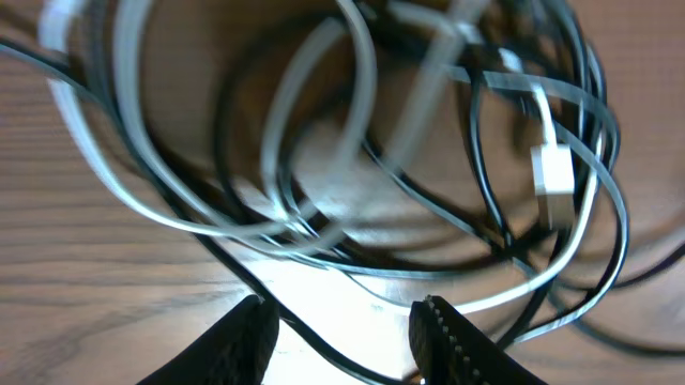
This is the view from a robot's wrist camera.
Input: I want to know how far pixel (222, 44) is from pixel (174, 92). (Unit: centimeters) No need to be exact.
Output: 2 cm
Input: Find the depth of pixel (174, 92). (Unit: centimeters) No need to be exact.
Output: 12 cm
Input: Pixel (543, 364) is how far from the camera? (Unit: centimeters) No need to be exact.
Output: 18 cm
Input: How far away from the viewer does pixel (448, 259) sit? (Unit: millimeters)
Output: 153 mm
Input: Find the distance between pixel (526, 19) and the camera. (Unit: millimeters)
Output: 126 mm
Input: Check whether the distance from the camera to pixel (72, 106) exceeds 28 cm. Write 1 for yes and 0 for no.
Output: 0
